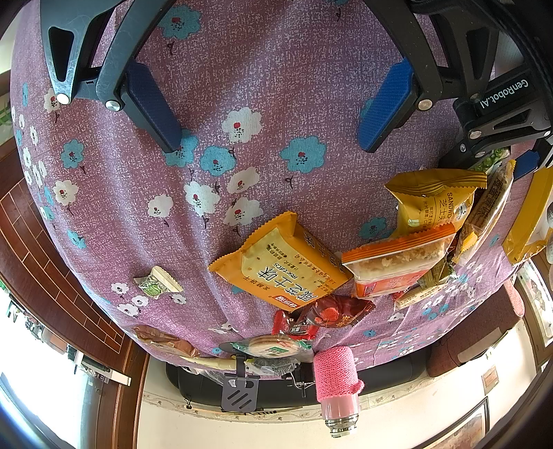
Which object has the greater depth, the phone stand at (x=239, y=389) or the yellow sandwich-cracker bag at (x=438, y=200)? The phone stand is further.
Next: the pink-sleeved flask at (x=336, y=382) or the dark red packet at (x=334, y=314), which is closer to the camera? The dark red packet is closer to the camera.
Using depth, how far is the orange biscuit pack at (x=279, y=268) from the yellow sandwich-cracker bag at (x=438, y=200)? It comes to 96 millimetres.
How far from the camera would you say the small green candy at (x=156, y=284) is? The depth is 147 millimetres.
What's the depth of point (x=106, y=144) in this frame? Roughly 85 millimetres.
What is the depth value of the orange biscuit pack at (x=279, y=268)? Roughly 125 millimetres from the viewpoint.
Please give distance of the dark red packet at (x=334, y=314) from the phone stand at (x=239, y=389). I'd say 196 millimetres.
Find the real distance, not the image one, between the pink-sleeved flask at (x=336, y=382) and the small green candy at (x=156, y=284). I'd say 277 millimetres.
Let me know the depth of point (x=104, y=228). Its depth is about 117 millimetres.
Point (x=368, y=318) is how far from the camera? Depth: 210 millimetres.
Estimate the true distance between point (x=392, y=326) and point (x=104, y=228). I get 349 millimetres.
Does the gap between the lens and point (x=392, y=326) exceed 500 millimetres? nope
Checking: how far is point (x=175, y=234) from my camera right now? It's roughly 124 millimetres from the lens.
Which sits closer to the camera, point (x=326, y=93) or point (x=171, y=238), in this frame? Point (x=326, y=93), I think.
